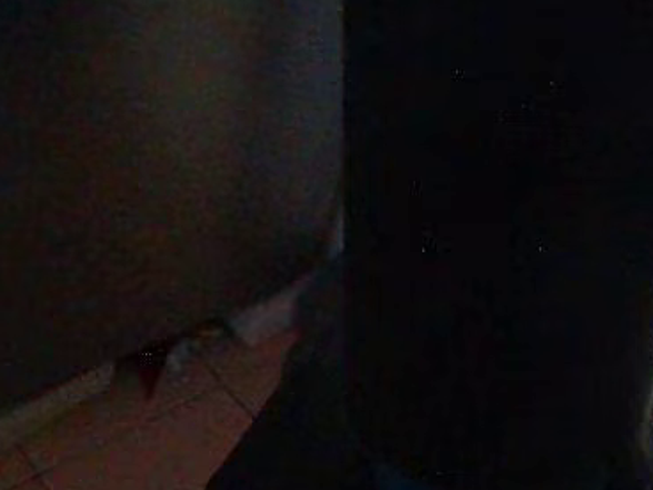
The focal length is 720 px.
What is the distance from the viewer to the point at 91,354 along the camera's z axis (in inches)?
36.68

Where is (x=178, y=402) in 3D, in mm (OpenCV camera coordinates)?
(-211, 227, 1037)

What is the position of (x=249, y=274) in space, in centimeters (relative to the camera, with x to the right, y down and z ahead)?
(-11.1, 4.5, 106.8)

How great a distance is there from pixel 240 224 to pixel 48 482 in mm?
405

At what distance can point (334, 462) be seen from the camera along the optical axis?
2.42 inches

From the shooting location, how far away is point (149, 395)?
1.03 metres

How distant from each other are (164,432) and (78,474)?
121 mm

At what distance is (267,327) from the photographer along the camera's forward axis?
1.16 metres

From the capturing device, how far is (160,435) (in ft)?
3.24

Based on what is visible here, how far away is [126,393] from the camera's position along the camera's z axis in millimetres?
1030

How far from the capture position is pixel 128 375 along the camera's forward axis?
105.4 centimetres

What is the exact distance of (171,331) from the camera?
102.0cm

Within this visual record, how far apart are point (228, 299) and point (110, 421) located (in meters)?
0.23

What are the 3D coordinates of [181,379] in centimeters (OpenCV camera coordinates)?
(-21.1, 20.0, 106.9)

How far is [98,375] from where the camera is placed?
3.269ft
